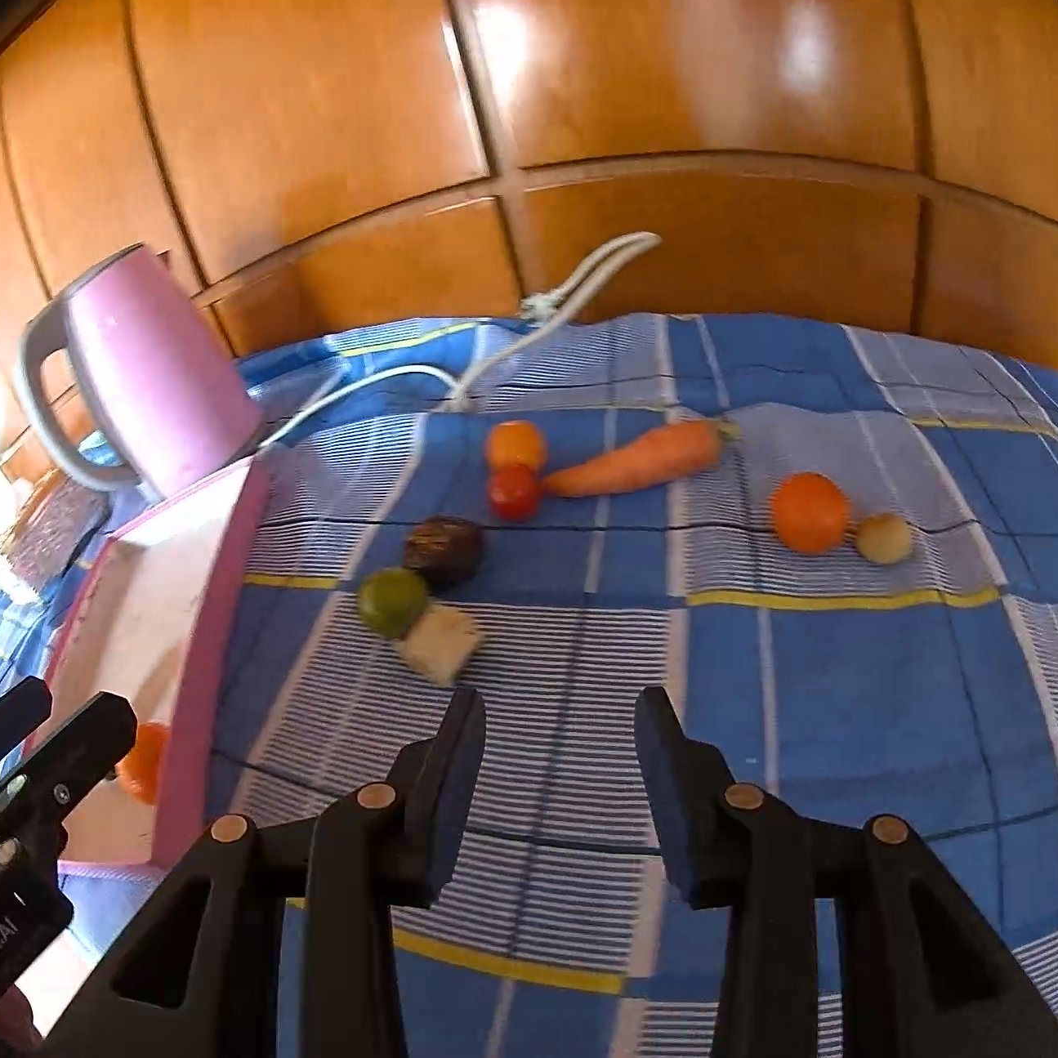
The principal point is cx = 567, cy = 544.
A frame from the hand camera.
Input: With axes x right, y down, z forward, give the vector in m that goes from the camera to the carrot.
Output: (0.040, -0.052, 0.259)
